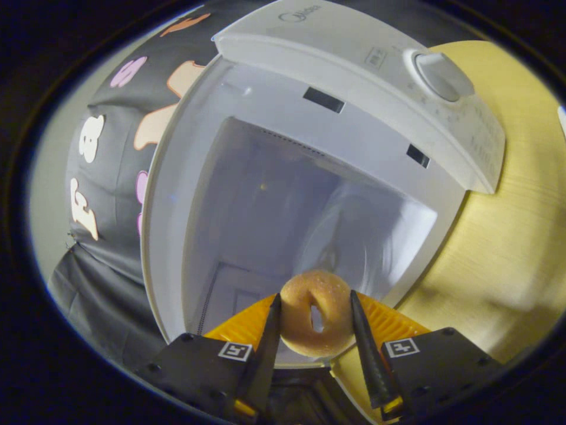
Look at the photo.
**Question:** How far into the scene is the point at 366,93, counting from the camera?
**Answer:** Roughly 2.8 inches.

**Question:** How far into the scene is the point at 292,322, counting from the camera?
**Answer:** Roughly 4.1 inches.

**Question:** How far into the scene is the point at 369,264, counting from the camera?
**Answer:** Roughly 7.3 inches.

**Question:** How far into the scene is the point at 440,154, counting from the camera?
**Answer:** Roughly 3.5 inches.

